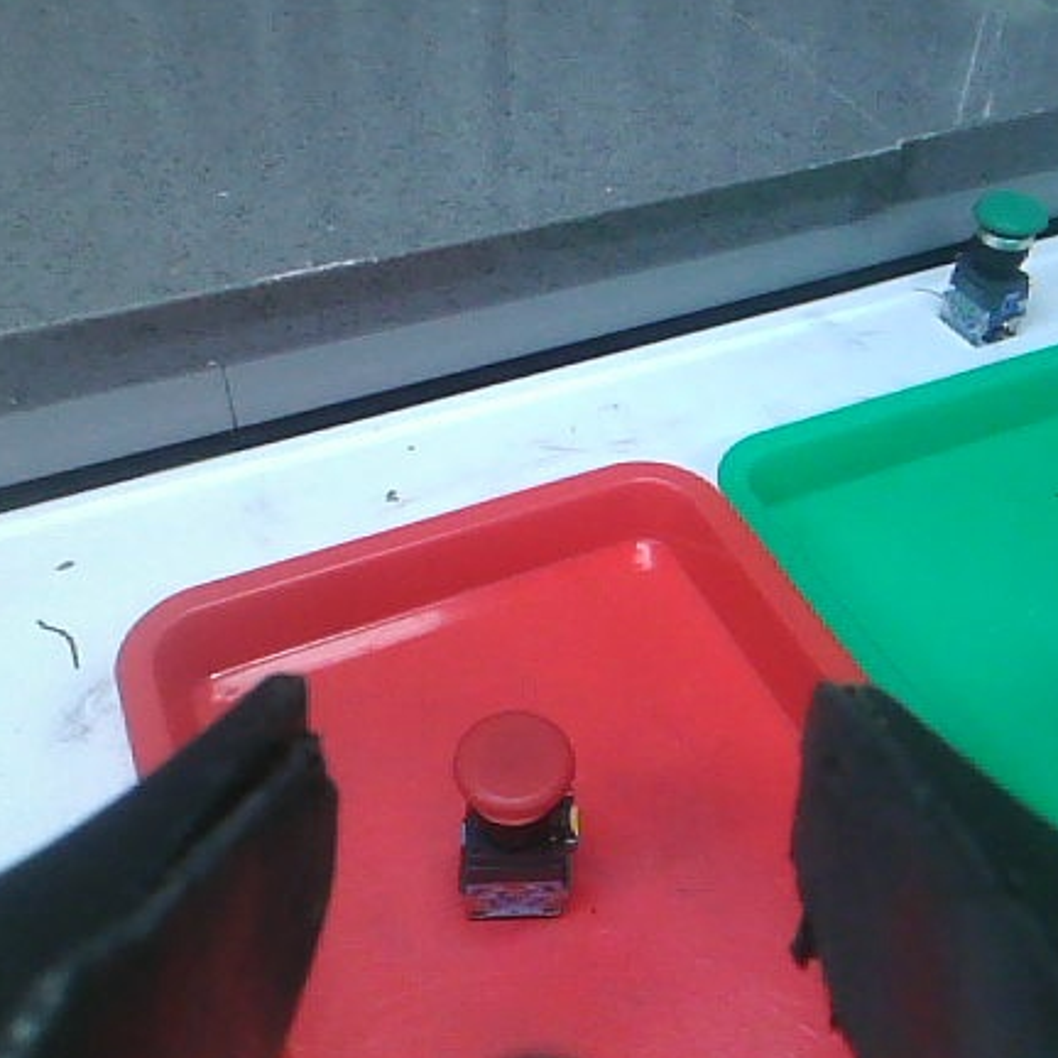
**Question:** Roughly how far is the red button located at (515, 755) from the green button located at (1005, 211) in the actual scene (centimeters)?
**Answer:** About 43.5 cm

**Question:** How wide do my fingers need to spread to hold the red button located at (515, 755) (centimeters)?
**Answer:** About 3.6 cm

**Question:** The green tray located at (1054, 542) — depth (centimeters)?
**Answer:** About 56.2 cm

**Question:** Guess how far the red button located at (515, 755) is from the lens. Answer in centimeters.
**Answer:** About 37.5 cm

